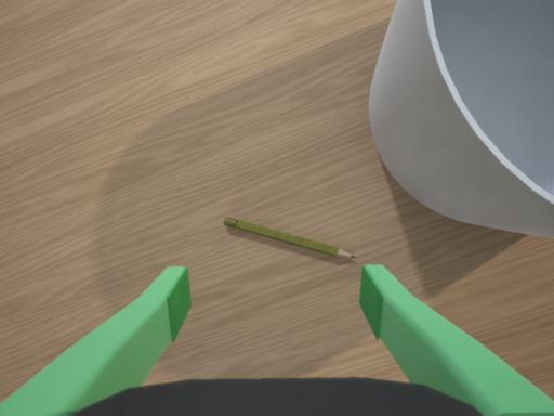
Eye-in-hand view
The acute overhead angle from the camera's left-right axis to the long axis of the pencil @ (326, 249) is 15 deg.
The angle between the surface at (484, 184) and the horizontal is 88 deg.
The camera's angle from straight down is 6 deg.
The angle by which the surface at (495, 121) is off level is 0 deg.
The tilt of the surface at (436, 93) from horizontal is 89 deg.
